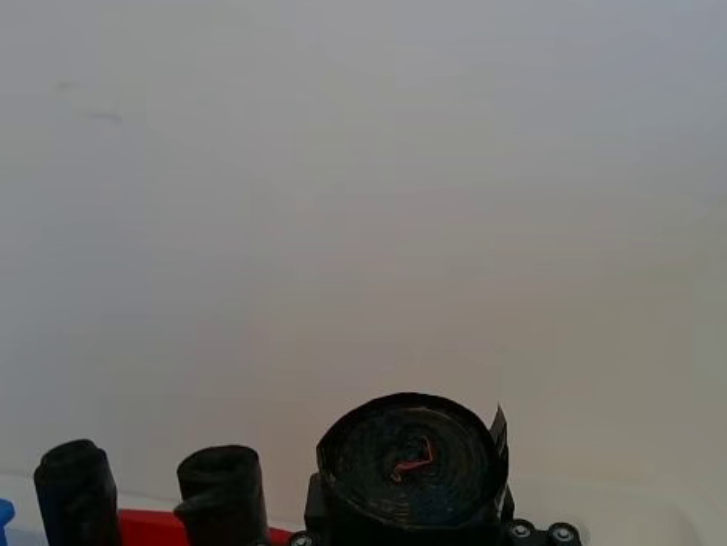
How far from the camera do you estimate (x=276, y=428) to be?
1.724 ft

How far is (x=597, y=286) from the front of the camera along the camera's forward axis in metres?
0.420

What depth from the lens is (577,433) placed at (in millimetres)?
454

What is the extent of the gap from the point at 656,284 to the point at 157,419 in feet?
1.421

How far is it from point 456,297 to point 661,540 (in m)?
0.218

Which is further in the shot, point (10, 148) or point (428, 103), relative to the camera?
point (10, 148)

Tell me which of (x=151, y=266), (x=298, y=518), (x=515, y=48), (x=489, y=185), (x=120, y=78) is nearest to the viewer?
(x=515, y=48)

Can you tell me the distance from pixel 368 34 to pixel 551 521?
36.1cm

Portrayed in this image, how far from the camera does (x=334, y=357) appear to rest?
1.610 ft

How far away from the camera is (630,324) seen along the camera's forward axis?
0.421 meters

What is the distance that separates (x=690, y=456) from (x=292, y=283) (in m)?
0.329

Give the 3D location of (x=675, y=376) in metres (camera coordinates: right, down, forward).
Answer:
(0.223, 0.074, 0.422)

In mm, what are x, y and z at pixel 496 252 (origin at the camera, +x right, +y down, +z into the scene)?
(95, -15, 432)

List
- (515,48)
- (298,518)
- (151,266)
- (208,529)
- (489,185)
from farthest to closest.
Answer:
1. (298,518)
2. (151,266)
3. (489,185)
4. (515,48)
5. (208,529)

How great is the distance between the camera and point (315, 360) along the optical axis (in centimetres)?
49.6

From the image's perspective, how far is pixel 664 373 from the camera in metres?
0.423

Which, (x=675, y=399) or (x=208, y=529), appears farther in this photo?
(x=675, y=399)

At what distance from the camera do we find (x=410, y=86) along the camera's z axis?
16.44 inches

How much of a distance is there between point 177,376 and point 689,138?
0.437 metres

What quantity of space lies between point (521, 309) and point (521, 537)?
316mm

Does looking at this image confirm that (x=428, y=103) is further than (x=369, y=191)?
No

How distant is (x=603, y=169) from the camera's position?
39.8 cm

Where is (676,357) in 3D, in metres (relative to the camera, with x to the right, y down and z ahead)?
(0.222, 0.060, 0.418)
